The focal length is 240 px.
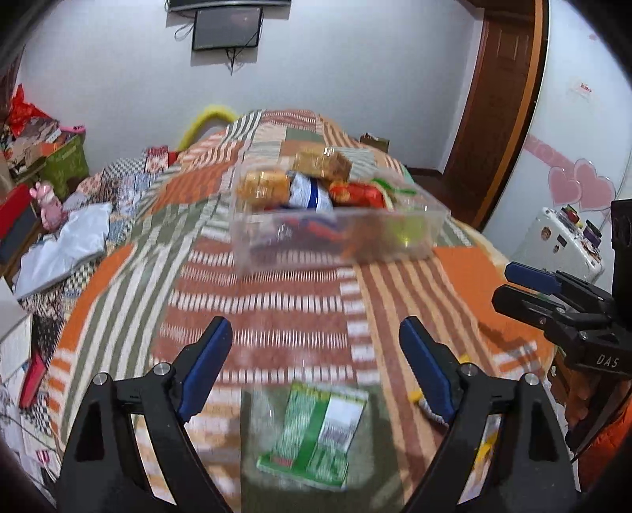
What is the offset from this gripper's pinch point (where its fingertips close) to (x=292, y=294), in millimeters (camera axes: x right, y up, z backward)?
(-24, -4, -106)

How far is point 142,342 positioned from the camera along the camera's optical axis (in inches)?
6.69

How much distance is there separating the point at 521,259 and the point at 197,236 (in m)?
1.103

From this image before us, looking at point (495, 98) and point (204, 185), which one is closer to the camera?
point (204, 185)

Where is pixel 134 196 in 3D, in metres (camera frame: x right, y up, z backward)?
(-0.701, 0.224, -0.719)

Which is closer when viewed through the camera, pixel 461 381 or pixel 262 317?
pixel 461 381

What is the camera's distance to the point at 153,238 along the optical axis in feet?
0.934

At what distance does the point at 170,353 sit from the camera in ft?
0.557

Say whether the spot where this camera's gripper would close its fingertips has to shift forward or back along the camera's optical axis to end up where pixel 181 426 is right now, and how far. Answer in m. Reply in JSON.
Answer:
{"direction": "back", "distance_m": 0.084}

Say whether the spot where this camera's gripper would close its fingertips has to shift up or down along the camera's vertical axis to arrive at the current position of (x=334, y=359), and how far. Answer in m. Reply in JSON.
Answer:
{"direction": "down", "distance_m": 0.051}

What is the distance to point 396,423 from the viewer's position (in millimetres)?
143

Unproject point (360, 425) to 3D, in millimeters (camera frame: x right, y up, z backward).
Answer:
(31, -124, -142)

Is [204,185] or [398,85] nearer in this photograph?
[204,185]

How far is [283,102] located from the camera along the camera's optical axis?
137.0cm

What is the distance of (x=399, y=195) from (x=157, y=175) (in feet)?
2.997

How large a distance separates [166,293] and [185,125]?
150.5 cm

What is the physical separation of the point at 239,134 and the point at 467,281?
25.32 inches

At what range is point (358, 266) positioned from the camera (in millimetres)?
277

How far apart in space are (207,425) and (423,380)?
0.156m

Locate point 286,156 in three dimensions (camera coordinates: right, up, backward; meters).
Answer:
(-0.067, 0.217, -0.500)

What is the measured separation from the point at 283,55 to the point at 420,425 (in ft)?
5.649

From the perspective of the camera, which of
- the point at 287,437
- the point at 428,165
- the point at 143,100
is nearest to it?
the point at 287,437

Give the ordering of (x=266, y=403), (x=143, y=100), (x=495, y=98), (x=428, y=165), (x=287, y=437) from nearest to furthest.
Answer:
(x=287, y=437) < (x=266, y=403) < (x=143, y=100) < (x=495, y=98) < (x=428, y=165)

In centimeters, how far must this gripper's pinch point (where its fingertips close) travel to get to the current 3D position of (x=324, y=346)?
7.7

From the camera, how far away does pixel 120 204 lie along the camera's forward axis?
68.2cm

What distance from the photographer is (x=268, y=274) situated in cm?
25.4

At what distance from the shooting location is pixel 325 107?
1.482m
